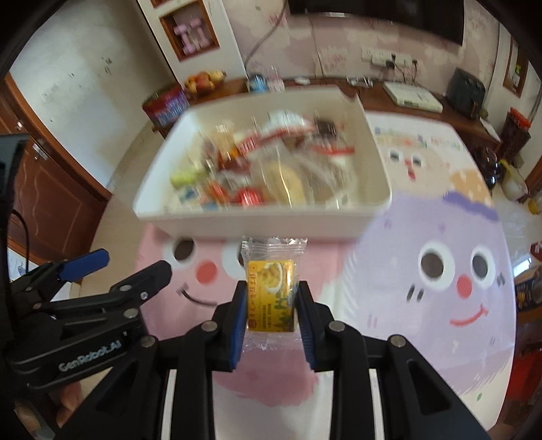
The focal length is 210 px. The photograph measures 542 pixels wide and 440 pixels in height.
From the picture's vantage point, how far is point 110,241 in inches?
49.35

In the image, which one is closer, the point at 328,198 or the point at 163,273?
the point at 163,273

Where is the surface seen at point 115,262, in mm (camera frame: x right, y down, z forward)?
(-1113, 207, 1154)

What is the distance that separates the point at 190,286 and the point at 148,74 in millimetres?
2722

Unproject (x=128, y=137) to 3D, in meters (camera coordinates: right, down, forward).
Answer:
(-1.508, -1.008, 1.619)

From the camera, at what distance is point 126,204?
139.0cm

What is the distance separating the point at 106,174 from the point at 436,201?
224.1cm

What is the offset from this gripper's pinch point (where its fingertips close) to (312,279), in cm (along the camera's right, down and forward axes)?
(4.7, 1.8, 10.5)

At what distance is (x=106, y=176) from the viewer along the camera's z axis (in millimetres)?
1453

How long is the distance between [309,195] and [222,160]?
147mm

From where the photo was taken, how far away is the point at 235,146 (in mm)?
339

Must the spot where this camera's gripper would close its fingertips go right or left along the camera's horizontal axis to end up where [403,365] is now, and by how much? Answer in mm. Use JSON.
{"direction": "right", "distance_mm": 44}

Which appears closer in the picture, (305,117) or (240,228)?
(240,228)

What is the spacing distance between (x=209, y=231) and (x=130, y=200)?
1.587m

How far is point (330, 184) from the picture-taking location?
23.9 centimetres

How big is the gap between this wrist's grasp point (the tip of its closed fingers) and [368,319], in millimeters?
142

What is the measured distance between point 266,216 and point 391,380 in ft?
0.558

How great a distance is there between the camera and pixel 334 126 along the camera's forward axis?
319 millimetres

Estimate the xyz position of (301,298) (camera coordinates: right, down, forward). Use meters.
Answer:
(0.015, 0.034, 0.102)

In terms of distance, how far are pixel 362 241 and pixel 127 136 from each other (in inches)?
92.78

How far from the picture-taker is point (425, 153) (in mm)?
278

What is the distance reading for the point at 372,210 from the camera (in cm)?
16.7

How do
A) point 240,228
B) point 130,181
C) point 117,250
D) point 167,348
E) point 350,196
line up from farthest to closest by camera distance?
point 130,181 → point 117,250 → point 350,196 → point 240,228 → point 167,348

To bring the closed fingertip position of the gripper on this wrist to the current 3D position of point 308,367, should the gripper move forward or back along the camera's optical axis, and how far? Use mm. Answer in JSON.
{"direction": "forward", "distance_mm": 62}

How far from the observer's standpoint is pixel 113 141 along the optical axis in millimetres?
1442

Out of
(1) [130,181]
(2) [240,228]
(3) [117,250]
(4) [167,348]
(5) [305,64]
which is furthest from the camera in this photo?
(1) [130,181]
